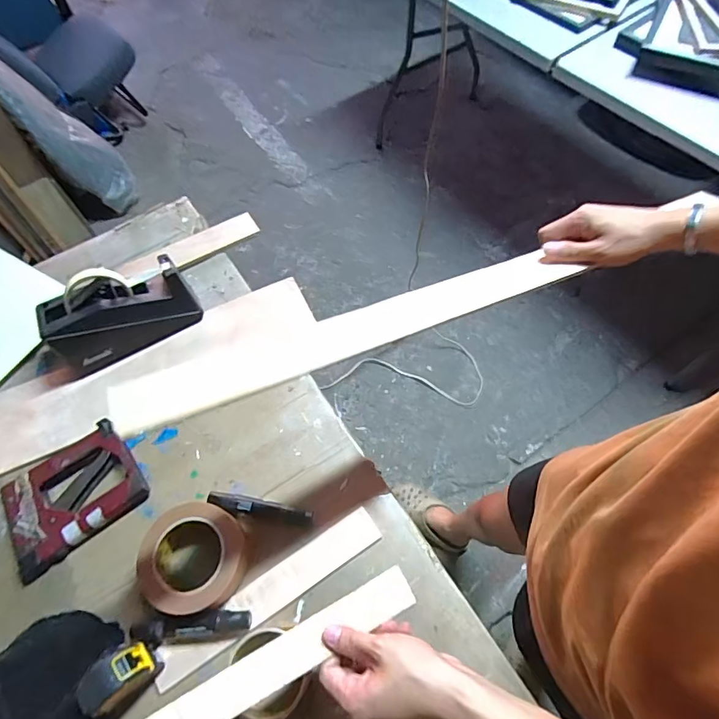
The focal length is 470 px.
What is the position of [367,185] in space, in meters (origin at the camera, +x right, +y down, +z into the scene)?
(0.031, -0.707, 1.902)

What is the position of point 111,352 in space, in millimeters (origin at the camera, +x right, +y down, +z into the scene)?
(-366, -10, 690)

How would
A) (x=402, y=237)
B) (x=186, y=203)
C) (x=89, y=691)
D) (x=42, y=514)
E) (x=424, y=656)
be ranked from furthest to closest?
1. (x=402, y=237)
2. (x=186, y=203)
3. (x=42, y=514)
4. (x=89, y=691)
5. (x=424, y=656)

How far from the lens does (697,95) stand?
3.356 feet

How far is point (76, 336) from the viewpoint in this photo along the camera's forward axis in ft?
2.121

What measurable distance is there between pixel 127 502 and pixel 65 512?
0.074 m

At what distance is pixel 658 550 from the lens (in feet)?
1.174

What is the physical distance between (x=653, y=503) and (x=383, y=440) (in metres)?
1.087

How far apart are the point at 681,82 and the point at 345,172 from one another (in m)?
1.224

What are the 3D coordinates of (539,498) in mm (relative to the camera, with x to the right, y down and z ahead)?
(231, 178, 598)

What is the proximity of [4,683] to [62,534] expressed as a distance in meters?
0.156

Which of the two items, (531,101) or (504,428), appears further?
(531,101)

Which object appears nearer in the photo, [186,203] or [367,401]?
[186,203]

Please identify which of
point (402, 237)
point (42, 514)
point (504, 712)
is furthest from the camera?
point (402, 237)

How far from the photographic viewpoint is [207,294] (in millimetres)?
765

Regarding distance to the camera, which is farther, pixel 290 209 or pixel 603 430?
pixel 290 209

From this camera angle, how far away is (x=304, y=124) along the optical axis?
2138 mm

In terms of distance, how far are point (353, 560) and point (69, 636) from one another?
333 millimetres

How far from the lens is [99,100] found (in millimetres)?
2259

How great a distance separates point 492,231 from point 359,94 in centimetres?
100.8

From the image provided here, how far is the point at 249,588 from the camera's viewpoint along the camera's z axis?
1.800 ft

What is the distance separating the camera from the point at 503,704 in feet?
1.154

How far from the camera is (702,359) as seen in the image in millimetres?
1305
